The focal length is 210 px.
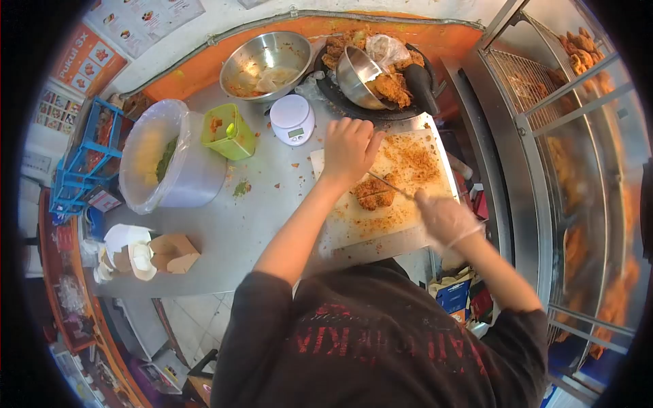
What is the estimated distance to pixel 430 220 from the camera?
32.5 cm

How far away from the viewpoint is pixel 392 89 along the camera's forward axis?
0.43m

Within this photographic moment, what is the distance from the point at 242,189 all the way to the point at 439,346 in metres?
0.55

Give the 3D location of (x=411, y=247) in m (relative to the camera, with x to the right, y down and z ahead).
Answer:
(0.199, 0.094, 0.535)

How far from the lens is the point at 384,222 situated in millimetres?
508

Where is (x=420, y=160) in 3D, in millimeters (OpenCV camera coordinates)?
(218, -135, 508)

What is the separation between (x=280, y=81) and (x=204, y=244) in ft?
1.73

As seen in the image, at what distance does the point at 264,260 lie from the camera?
323 mm

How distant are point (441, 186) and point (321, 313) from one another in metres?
0.44

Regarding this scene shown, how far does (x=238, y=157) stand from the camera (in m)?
0.52

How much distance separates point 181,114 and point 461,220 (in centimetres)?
55.1

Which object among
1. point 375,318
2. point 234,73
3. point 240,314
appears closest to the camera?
point 375,318

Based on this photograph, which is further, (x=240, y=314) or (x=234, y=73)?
(x=234, y=73)

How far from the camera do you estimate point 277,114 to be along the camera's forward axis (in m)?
0.49

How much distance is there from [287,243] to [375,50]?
0.51m

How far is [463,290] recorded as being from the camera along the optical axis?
1.05 m

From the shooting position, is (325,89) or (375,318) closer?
(375,318)

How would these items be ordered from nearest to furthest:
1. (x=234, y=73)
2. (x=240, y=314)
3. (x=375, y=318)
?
(x=375, y=318) < (x=240, y=314) < (x=234, y=73)

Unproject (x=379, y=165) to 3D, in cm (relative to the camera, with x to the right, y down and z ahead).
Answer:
(10.7, -11.6, 51.1)

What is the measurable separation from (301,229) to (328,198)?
0.07 m

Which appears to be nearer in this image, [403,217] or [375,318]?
[375,318]

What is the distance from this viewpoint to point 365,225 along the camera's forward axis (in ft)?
1.66

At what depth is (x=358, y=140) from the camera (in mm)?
319
